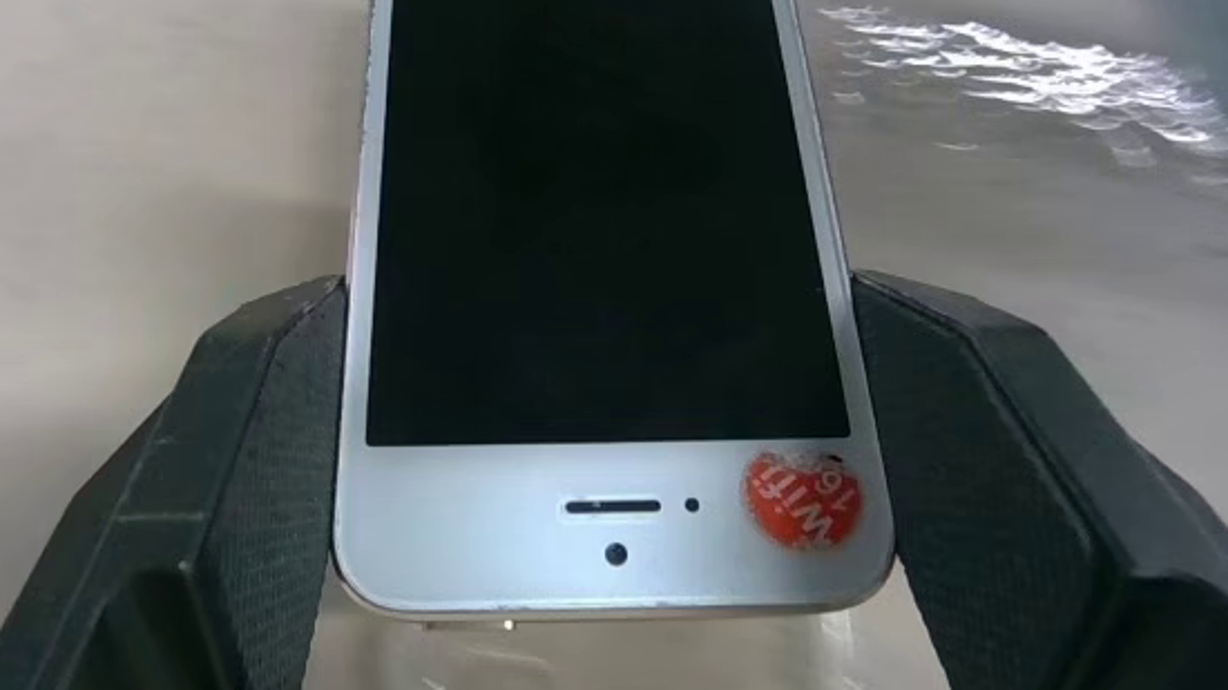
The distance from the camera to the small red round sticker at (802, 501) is 9 centimetres.
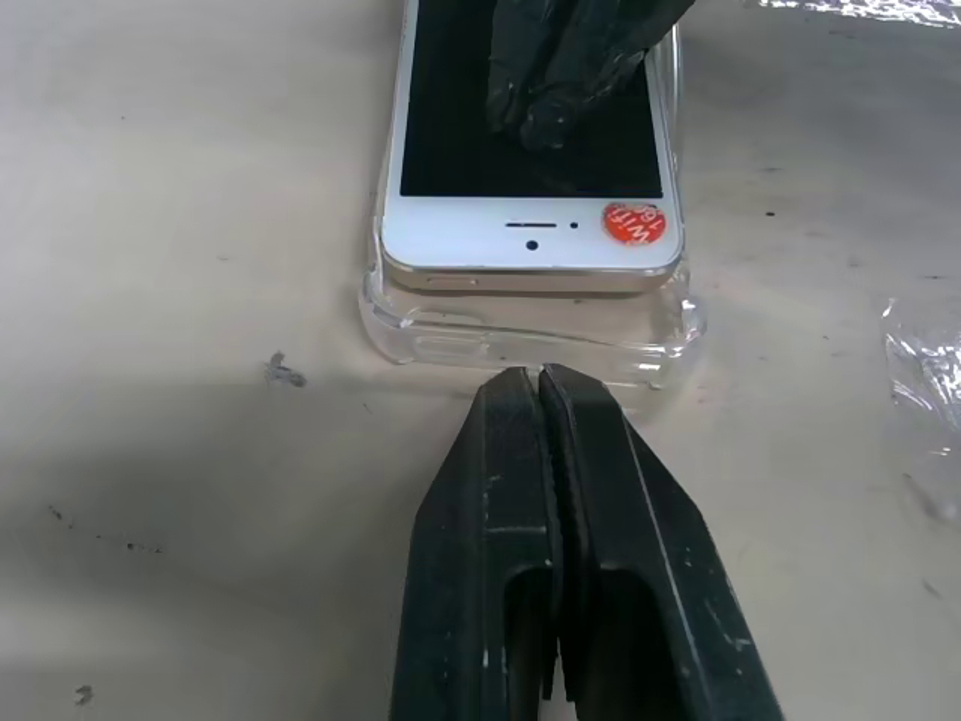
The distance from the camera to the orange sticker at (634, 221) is 11 centimetres.
